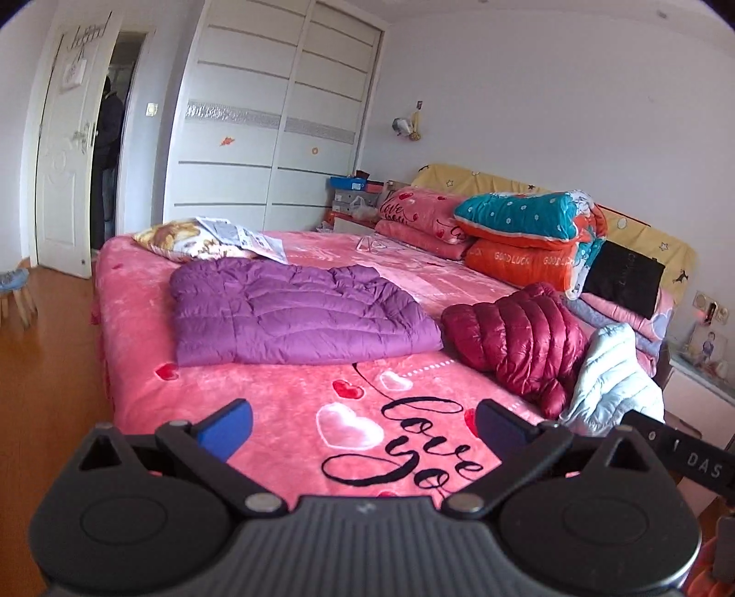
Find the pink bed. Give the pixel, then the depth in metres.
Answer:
(285, 413), 0.437 metres

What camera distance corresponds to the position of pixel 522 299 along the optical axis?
727 millimetres

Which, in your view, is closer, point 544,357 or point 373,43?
point 544,357

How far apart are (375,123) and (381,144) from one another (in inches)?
8.37

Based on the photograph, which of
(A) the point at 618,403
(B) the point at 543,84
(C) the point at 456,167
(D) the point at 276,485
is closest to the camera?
(D) the point at 276,485

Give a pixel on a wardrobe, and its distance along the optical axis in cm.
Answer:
(276, 115), 213.2 cm

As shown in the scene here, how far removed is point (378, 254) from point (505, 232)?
554 millimetres

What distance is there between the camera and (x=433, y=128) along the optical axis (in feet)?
7.006

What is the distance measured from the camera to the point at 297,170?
2474 millimetres

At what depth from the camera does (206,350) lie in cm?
46.8

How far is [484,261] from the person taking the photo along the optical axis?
149.1 cm

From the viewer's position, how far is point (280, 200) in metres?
2.512

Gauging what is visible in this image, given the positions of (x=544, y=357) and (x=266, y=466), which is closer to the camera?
(x=266, y=466)

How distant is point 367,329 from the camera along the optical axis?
23.90 inches

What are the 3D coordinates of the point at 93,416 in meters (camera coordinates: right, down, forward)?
(-0.853, 0.293, 0.797)

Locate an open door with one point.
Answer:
(65, 152)

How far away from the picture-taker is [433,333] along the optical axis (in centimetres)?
66.8

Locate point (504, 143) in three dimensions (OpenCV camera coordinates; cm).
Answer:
(86.0, -111.5, 179.0)

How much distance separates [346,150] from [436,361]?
2.524 metres

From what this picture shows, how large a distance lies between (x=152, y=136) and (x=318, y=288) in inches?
93.03
